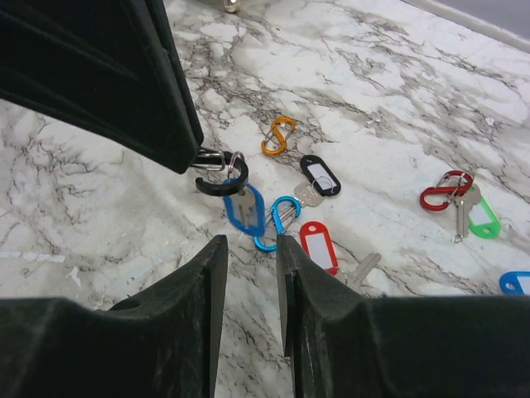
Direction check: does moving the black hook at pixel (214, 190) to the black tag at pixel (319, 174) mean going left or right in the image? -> right
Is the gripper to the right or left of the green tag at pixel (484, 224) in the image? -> left
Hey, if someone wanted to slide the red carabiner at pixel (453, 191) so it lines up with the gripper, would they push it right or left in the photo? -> left
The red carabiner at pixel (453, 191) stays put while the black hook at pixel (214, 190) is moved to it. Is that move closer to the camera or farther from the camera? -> farther
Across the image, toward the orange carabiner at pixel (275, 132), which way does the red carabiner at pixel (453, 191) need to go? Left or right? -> left
